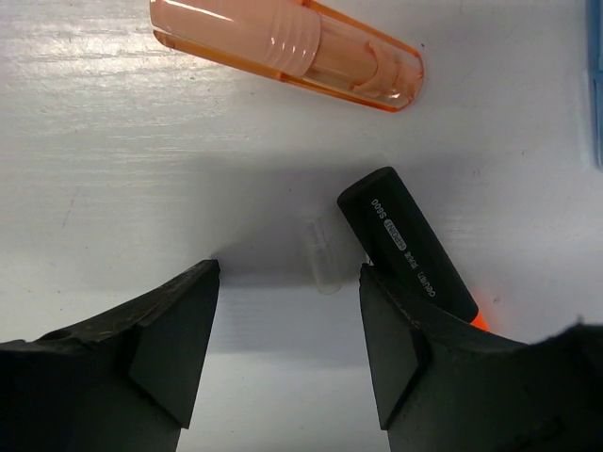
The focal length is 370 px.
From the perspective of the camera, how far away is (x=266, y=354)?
0.169 metres

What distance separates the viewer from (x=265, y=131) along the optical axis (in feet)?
0.427

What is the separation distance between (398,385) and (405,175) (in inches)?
3.14

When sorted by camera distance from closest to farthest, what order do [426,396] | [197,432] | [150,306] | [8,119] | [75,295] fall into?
1. [426,396]
2. [150,306]
3. [8,119]
4. [75,295]
5. [197,432]

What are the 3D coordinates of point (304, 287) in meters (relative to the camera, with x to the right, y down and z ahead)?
(0.001, 0.025, 0.156)

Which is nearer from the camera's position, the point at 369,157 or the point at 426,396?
the point at 426,396

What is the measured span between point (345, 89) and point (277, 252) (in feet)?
0.219

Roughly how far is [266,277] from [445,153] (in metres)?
0.085

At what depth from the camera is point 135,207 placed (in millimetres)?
138

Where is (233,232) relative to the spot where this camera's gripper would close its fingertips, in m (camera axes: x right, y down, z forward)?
(-0.021, -0.016, -0.005)

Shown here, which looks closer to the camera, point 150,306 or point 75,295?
point 150,306

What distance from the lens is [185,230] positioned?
14.3 cm

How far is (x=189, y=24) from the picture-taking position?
106 millimetres

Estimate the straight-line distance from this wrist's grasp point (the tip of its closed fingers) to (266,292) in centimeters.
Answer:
1.5

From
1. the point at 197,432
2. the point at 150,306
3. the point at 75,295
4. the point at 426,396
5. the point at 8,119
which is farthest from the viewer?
the point at 197,432

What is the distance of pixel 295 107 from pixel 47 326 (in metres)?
0.139

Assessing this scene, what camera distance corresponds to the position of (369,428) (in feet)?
0.634

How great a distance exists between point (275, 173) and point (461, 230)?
0.258 feet

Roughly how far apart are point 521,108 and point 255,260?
11.4 cm

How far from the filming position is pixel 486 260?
156 millimetres

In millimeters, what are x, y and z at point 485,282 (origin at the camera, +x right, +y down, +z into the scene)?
(80, 23, 161)

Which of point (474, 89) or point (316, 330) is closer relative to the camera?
point (474, 89)

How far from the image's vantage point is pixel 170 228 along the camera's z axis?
5.60 inches

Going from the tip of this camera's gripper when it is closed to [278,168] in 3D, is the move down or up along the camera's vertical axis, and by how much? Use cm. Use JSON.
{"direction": "up", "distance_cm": 3.9}

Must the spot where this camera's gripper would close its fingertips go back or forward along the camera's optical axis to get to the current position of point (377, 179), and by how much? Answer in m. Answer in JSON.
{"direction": "back", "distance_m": 0.018}

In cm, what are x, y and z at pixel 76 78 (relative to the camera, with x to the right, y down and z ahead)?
(-7.4, -4.9, 12.0)

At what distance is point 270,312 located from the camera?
16.0 centimetres
